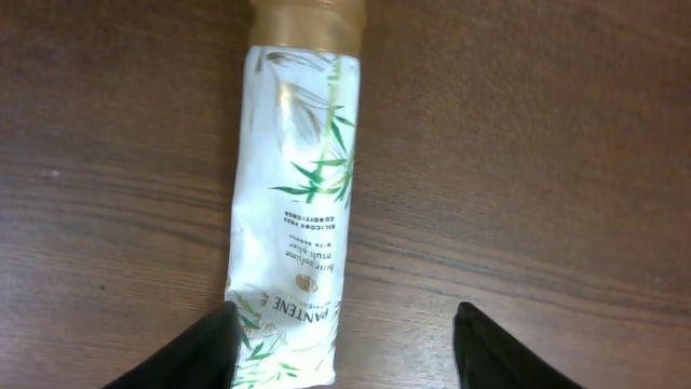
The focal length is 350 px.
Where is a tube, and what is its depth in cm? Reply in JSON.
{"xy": [296, 157], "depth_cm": 14.3}
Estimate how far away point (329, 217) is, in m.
0.15
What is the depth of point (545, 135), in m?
0.21
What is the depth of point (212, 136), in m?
0.18
